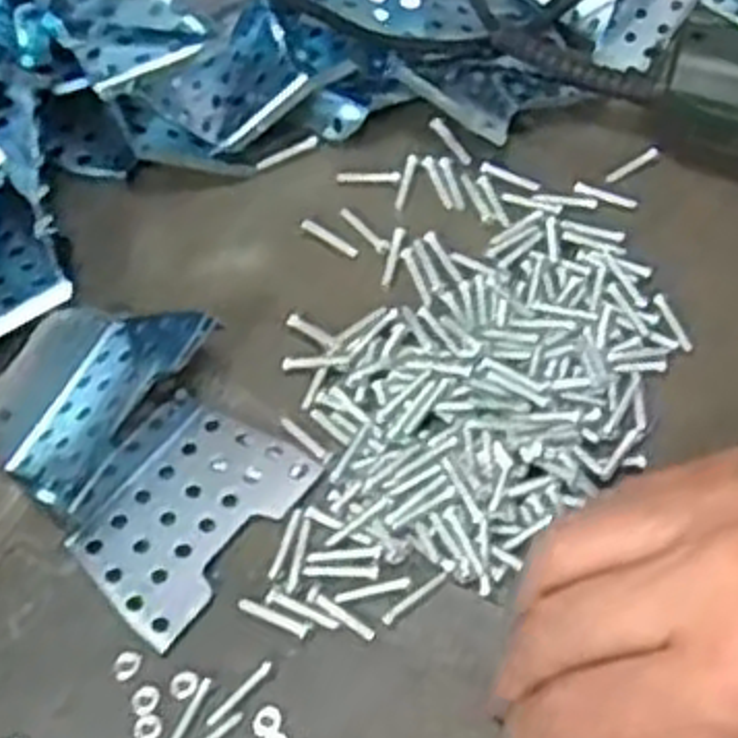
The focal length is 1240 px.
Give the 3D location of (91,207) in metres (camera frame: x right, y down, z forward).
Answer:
(-0.096, -0.056, 0.437)

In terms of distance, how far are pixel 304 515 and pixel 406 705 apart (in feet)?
0.21

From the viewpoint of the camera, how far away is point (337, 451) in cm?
38.7

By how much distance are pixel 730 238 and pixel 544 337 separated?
0.272ft

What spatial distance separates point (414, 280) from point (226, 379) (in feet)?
0.23

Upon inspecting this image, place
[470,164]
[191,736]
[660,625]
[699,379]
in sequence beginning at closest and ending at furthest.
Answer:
[660,625]
[191,736]
[699,379]
[470,164]

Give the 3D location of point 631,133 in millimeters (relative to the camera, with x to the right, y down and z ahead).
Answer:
(97, -87, 449)

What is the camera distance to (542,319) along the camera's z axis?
404mm

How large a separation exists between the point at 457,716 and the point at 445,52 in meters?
0.23

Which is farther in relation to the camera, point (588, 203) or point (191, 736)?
point (588, 203)

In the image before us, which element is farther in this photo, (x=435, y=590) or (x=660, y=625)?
(x=435, y=590)

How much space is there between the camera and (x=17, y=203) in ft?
1.38

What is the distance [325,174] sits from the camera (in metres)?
0.45

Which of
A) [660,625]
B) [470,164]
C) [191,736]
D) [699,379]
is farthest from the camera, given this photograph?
[470,164]

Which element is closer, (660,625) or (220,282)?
(660,625)

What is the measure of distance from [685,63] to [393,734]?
0.24 meters

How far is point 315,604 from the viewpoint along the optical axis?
0.36m

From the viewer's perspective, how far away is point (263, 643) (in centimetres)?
35.8

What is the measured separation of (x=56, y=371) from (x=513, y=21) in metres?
0.21

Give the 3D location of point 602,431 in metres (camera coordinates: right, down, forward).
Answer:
(0.073, 0.019, 0.386)

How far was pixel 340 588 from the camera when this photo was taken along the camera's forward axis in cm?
36.5

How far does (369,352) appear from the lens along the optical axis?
40.3 cm

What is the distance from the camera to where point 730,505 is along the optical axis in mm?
287
